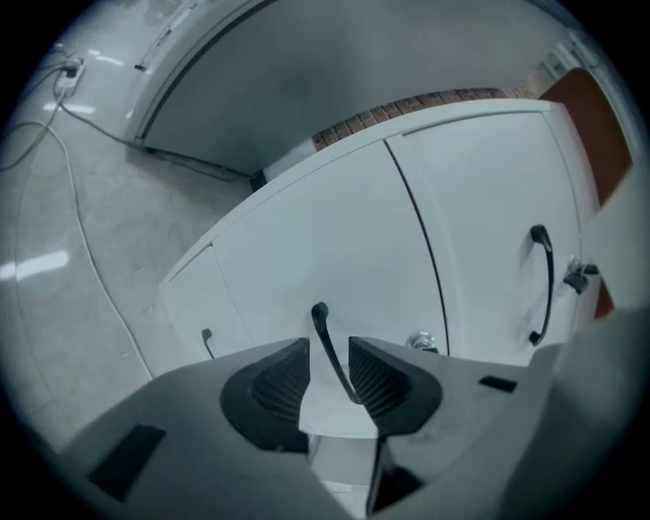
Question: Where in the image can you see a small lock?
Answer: x=421, y=342

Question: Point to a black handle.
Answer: x=322, y=320

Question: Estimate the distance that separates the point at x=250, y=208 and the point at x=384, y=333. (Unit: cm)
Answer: 14.9cm

